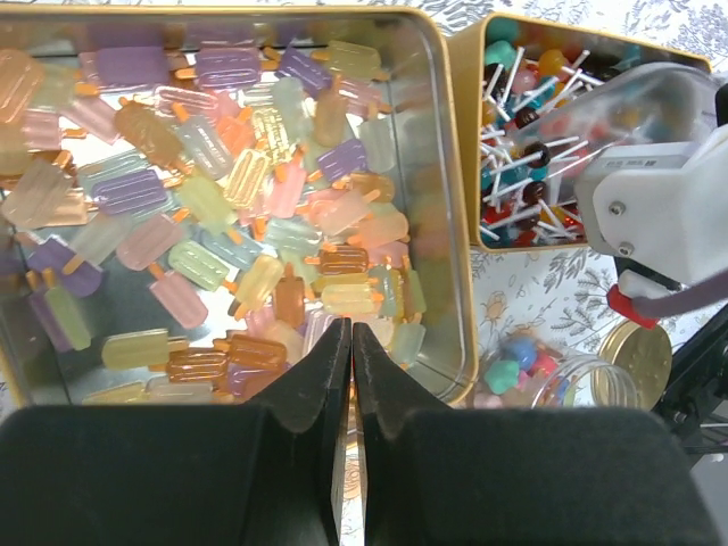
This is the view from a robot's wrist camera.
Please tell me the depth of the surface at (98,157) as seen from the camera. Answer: Approximately 7 inches.
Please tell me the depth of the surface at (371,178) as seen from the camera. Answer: Approximately 9 inches.
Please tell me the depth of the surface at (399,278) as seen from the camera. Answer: Approximately 10 inches.
